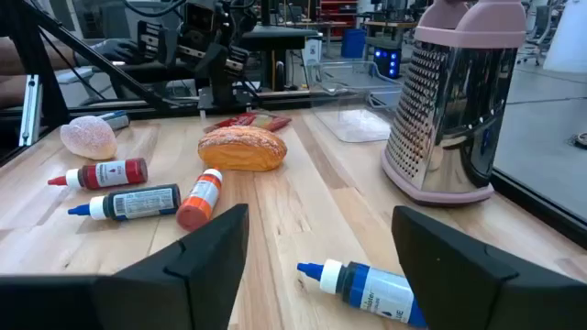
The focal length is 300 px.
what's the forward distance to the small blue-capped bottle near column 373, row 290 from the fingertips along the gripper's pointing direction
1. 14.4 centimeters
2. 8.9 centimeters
2
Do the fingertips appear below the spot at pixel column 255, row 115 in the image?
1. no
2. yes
2
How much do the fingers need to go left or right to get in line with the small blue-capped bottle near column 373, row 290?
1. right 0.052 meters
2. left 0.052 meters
1
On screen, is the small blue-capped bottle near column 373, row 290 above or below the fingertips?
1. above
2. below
2
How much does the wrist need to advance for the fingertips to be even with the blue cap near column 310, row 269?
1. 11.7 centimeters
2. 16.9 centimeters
1
